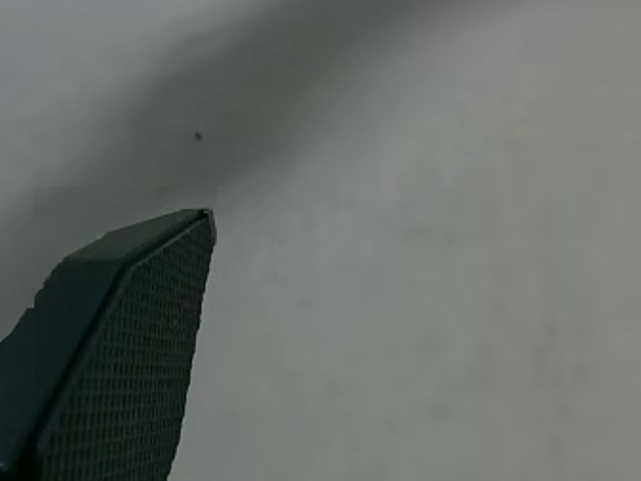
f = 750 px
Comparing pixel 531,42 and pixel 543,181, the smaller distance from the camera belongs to pixel 543,181.
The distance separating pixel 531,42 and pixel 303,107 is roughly four inches.
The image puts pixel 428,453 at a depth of eight inches.
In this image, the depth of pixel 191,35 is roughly fourteen inches.
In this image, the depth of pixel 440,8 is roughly thirteen inches.
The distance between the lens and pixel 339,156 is eleven inches.
